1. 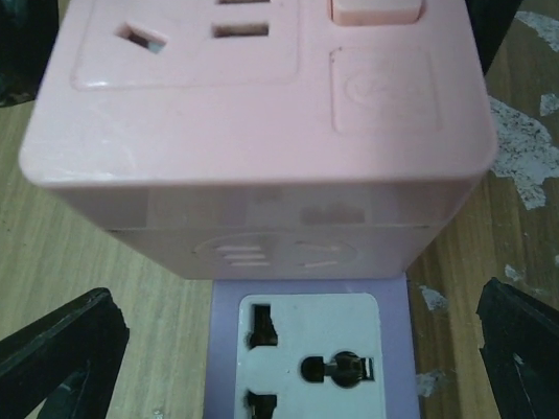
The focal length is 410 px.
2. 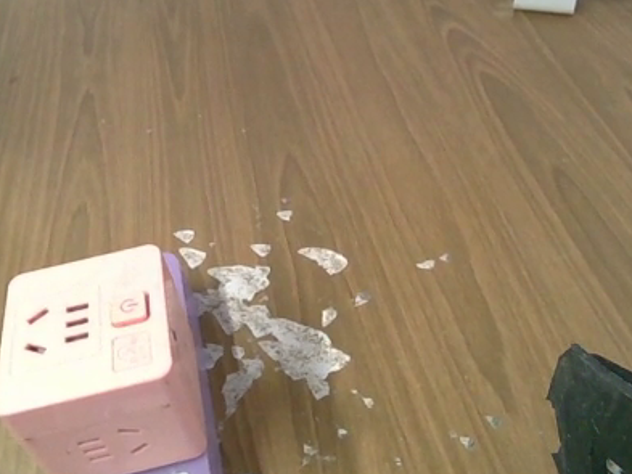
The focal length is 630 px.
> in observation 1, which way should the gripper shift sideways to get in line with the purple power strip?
Right
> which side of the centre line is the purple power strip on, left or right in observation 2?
Left
